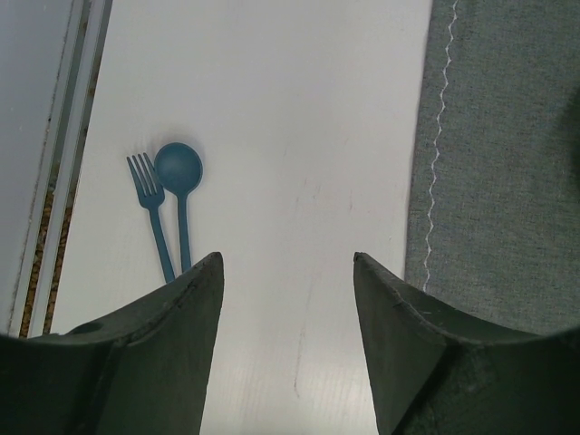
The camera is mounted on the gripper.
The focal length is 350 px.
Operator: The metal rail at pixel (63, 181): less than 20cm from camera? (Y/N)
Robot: N.
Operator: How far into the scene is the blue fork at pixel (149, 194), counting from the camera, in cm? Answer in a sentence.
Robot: In this image, the depth of the blue fork at pixel (149, 194) is roughly 31.8cm.
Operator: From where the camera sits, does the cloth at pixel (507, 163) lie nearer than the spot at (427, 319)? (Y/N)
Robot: N.
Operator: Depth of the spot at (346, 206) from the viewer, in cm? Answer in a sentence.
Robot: From the lens, the spot at (346, 206) is about 32.9cm away.
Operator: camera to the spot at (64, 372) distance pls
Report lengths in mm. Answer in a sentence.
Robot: Measured from the camera, the spot at (64, 372) is 49mm away.
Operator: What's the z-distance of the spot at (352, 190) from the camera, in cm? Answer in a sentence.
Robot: Seen from the camera, the spot at (352, 190) lies at a depth of 33.0cm.
